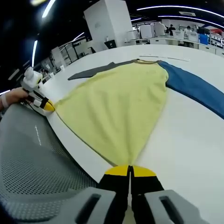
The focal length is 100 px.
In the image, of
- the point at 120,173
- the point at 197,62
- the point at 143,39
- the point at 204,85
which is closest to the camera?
the point at 120,173

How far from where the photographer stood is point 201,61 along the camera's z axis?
0.315 m

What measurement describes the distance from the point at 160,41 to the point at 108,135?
2.513 m

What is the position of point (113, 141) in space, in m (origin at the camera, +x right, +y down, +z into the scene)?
(0.002, 0.048, 0.159)

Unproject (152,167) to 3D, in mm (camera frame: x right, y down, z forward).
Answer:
(52, 75, 109)

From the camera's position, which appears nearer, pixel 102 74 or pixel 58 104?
pixel 58 104

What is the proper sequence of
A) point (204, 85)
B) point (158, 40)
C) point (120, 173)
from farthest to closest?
point (158, 40) → point (204, 85) → point (120, 173)

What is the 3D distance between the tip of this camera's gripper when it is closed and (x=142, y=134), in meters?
0.043

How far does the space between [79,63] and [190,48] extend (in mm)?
1201

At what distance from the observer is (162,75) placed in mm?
259

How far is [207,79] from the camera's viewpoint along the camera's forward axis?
0.652 ft

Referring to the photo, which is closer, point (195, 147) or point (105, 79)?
point (195, 147)

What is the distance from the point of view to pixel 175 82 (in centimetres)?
21.9

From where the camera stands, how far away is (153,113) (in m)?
0.172

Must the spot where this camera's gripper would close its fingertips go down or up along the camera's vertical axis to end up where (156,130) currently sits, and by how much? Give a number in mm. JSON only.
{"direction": "up", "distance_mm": 34}

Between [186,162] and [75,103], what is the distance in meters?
0.322

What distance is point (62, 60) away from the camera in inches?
185.84

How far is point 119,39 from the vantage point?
230.6 cm

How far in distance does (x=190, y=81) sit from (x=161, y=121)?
7.40 inches

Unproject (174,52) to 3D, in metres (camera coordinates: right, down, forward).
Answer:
(0.403, -0.425, 0.481)

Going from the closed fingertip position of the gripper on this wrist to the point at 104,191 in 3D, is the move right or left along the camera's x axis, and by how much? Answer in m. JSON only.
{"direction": "left", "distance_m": 0.040}

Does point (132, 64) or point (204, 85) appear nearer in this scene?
point (204, 85)

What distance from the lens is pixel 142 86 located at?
24.9 centimetres

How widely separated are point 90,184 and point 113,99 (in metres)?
0.195

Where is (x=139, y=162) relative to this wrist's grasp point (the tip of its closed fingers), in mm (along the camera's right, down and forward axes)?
(5, 8, 0)

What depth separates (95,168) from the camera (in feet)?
0.448

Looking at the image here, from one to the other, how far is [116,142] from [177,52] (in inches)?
27.14
